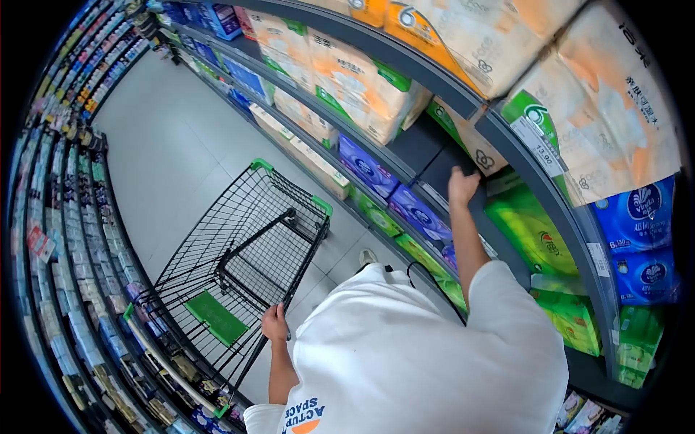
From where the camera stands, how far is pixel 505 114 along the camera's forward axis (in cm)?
22.3

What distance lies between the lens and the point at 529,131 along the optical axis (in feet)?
0.65

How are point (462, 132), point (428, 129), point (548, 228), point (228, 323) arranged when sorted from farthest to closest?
1. point (228, 323)
2. point (428, 129)
3. point (462, 132)
4. point (548, 228)

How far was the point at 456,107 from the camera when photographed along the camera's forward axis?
25.5 cm

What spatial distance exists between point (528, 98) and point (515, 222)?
0.41 metres

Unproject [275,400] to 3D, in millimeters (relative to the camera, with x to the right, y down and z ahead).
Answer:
(-163, 394, 355)

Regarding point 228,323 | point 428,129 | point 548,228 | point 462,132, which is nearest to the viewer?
point 548,228

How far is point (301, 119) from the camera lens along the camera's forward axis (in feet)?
2.92

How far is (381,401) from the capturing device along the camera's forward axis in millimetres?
172

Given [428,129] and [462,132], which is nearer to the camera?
[462,132]

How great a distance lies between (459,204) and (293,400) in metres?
0.48

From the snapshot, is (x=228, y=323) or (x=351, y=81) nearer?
(x=351, y=81)

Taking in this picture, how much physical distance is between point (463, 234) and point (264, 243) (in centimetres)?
88.0

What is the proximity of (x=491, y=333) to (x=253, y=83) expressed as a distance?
1281 millimetres

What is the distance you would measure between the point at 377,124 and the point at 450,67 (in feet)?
0.92

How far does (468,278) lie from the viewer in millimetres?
392

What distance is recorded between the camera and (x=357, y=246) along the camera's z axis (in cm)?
144.8

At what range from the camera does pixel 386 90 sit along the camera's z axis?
376mm

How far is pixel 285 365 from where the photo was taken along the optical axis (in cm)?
46.4

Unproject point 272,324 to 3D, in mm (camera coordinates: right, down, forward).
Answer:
(-219, 294, 567)

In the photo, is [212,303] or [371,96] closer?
[371,96]

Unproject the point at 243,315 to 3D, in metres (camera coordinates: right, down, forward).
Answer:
(-0.487, 0.427, 0.879)

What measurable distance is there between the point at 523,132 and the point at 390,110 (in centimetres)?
28.3
